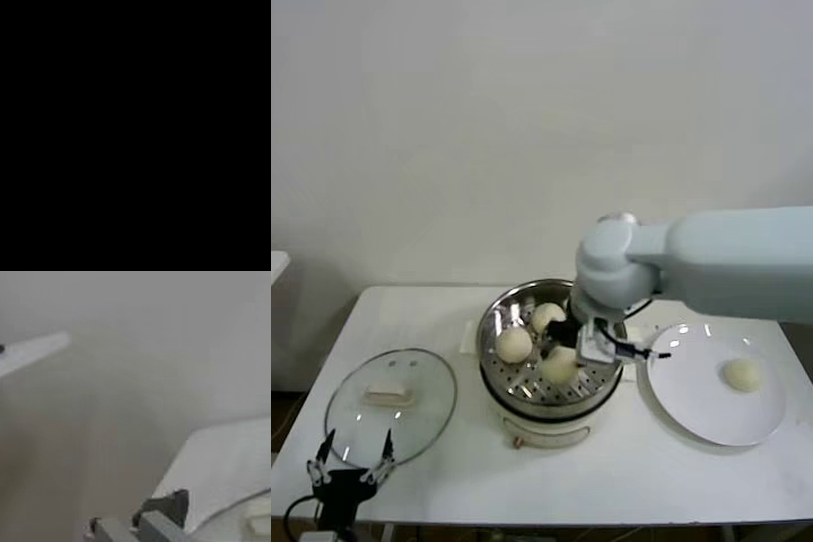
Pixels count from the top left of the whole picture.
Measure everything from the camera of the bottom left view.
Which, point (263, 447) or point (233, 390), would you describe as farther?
point (233, 390)

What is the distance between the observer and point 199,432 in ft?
2.475

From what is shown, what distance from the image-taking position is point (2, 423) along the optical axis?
0.933 metres

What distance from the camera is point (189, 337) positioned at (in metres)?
0.735

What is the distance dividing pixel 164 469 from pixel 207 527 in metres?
0.354

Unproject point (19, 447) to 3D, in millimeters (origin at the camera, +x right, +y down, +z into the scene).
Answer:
(-201, 74, 940)

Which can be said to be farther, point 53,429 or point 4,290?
point 53,429

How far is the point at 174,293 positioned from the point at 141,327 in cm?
7.9

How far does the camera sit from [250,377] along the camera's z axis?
71.9cm

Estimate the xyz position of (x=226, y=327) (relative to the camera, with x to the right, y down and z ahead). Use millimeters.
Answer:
(136, -120, 707)

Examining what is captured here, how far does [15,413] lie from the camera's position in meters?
0.914

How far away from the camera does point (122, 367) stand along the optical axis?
0.799 metres

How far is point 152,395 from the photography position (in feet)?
2.610

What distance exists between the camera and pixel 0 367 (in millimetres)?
572

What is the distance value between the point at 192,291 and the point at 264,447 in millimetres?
262

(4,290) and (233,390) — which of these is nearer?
(233,390)

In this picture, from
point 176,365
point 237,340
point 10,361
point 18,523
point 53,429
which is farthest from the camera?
point 18,523

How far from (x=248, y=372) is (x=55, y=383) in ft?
1.102

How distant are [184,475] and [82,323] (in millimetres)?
318

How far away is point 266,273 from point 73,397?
1.283 feet

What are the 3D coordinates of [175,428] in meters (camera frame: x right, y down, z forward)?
(0.069, 0.036, 0.801)

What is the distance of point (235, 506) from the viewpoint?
1.643 feet

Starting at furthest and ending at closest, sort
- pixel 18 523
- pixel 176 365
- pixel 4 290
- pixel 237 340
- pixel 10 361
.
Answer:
1. pixel 18 523
2. pixel 4 290
3. pixel 176 365
4. pixel 237 340
5. pixel 10 361
